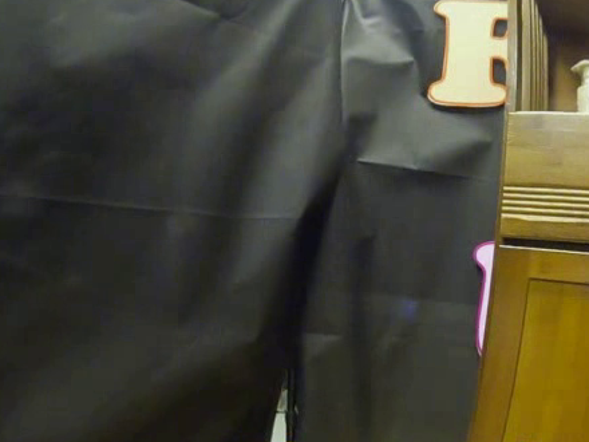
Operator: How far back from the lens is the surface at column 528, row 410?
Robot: 0.335 m
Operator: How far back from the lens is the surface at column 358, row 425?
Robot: 0.799 m
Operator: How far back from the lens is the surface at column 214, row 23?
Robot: 0.677 m
